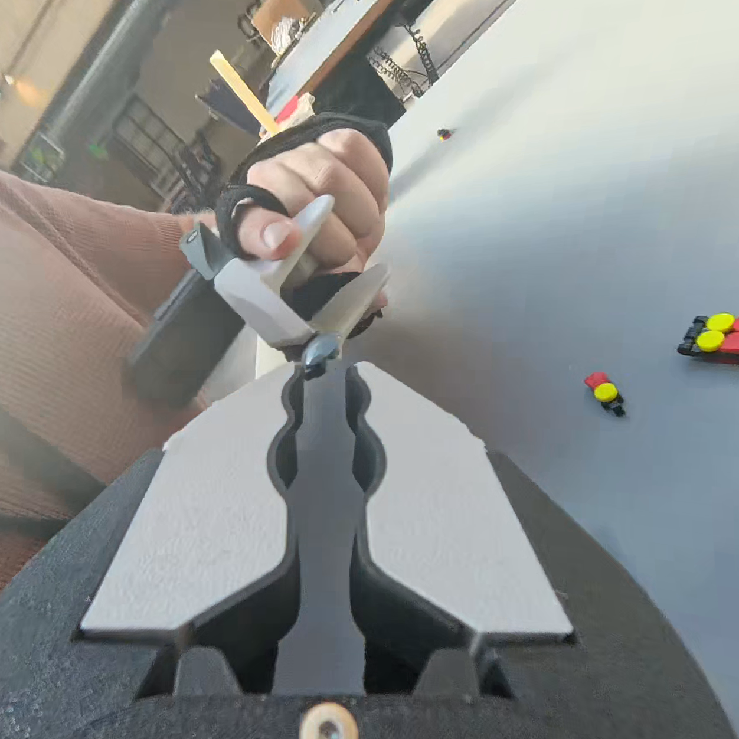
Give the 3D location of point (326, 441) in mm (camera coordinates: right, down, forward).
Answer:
(-33, 52, 330)

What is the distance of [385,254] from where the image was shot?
45.9 cm

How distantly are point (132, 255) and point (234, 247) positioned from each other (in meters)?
0.25

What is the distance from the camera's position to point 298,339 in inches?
6.51

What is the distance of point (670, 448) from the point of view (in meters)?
0.18

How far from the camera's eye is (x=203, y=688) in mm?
51

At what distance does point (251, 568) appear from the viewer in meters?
0.07

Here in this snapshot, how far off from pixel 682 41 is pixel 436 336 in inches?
9.65

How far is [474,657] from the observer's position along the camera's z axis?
61 millimetres

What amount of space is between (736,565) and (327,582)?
0.17m

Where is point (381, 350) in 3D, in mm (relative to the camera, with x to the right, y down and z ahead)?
(5, -12, 357)

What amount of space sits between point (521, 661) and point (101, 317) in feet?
1.06

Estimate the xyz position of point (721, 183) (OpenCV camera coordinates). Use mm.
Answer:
(161, -85, 247)

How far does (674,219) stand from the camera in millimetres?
252

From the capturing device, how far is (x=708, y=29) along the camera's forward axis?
1.095 feet

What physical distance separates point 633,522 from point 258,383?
0.14 meters

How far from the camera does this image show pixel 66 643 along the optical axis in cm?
5.5
